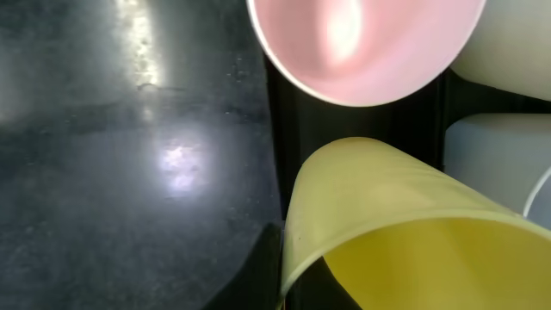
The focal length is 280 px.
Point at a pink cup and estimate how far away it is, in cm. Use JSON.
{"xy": [328, 37], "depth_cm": 16.2}
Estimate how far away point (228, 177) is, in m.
0.186
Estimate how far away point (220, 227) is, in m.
0.194
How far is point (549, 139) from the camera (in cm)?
11.7
